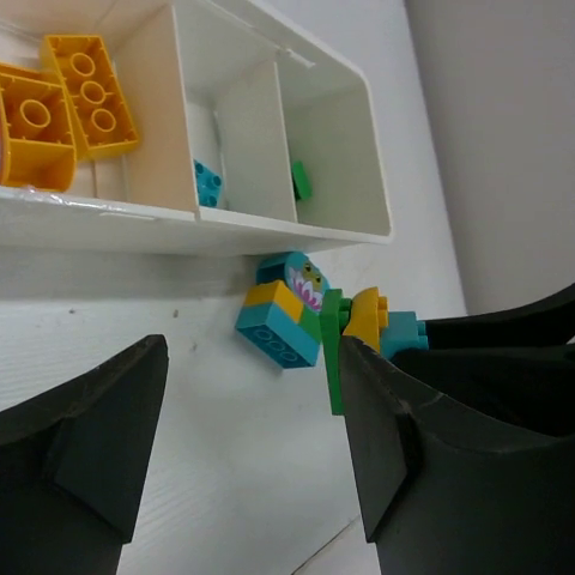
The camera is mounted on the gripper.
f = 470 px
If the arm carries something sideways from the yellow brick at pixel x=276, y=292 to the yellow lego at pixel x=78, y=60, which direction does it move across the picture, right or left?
left
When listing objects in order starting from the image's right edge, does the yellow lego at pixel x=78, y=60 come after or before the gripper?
after
